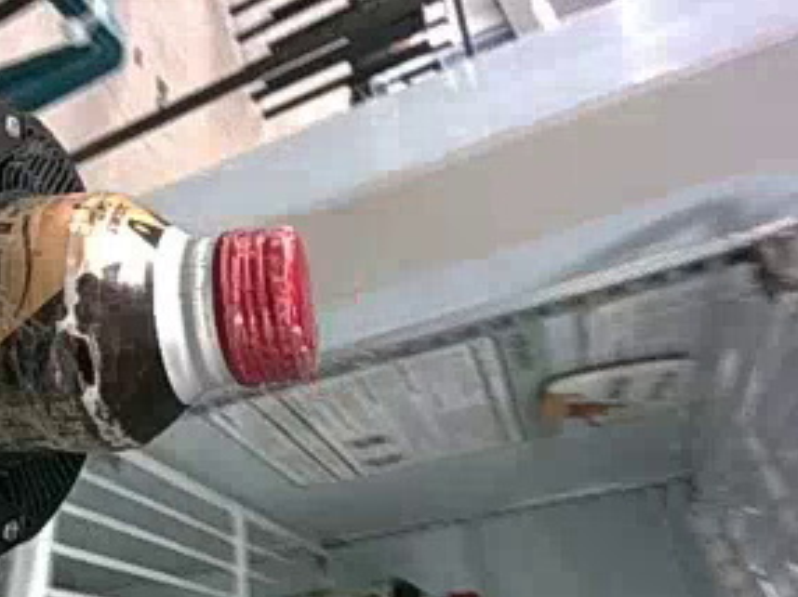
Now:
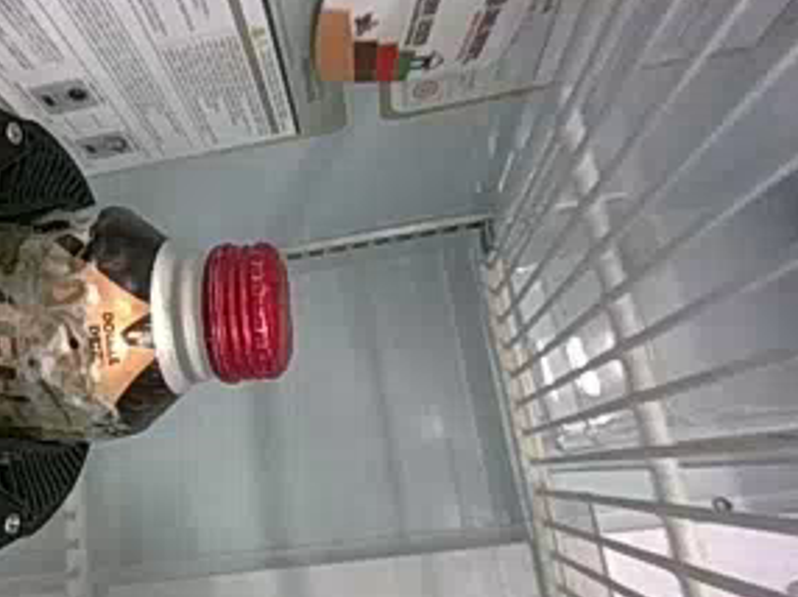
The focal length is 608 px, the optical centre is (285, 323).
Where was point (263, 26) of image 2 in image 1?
[505, 398]
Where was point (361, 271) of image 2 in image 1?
[574, 517]
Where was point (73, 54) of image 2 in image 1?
[383, 423]
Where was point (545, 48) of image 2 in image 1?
[713, 386]
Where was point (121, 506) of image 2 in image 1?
out of view
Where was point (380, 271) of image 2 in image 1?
[592, 517]
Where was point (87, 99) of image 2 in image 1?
[382, 441]
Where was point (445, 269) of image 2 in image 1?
[654, 514]
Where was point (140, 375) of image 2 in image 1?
moved
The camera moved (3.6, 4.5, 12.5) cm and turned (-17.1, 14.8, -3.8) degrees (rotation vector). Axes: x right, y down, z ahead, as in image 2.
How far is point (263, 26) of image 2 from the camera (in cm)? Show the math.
In image 1: (505, 398)
Lens distortion: small
With the camera's turn undone = (505, 398) rotated by (17.1, -14.8, 3.8) degrees = (340, 224)
Disparity in y = 224 − 26 = 198 px
Pixels from centre = 224 − 323 = -99 px
Depth = (focal length × move down − pixels from centre × move ahead) / disparity = (608 × 4.5 − (-99) × 12.5) / 198 = (2736 − (-1237.5)) / 198 = 3973.5 / 198 = 20.1 cm
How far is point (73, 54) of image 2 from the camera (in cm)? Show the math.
In image 1: (383, 423)
Lens distortion: small
With the camera's turn undone = (383, 423) rotated by (17.1, -14.8, 3.8) degrees = (223, 240)
Disparity in y = 240 − 54 = 186 px
Pixels from centre = 240 − 323 = -83 px
Depth = (focal length × move down − pixels from centre × move ahead) / disparity = (608 × 4.5 − (-83) × 12.5) / 186 = (2736 − (-1037.5)) / 186 = 3773.5 / 186 = 20.3 cm
